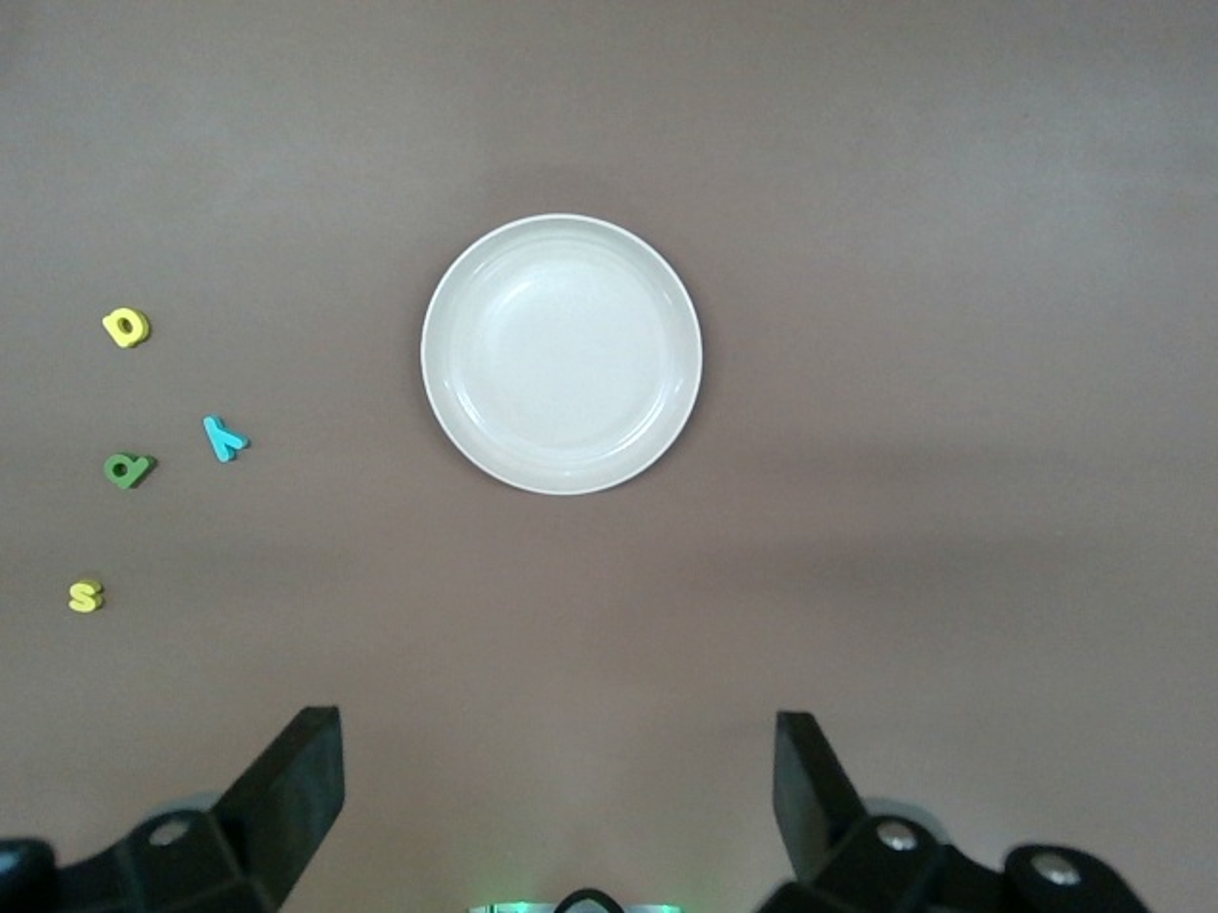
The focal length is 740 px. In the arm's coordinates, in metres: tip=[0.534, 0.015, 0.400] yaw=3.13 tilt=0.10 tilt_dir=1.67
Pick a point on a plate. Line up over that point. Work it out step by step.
Plate: at (560, 328)
Going straight down, the gripper lands at: (588, 426)
Offset right in the image ≈ -0.020 m
Offset up in the image ≈ 0.073 m
Image right, in the arm's axes = (cos(yaw), sin(yaw)) = (cos(3.13), sin(3.13)) = (-1.000, 0.012)
Image up, in the arm's axes = (-sin(yaw), cos(yaw)) = (-0.012, -1.000)
Move = offset right × image right + offset up × image up = -0.020 × (-1.000, 0.012) + 0.073 × (-0.012, -1.000) = (0.019, -0.073) m
Target = tip + move = (0.534, 0.015) + (0.019, -0.073) = (0.553, -0.058) m
Distance to move = √(0.019² + (-0.073)²) = 0.075 m
Already lined up (within 0.02 m)? 0.075 ≥ 0.02, so no
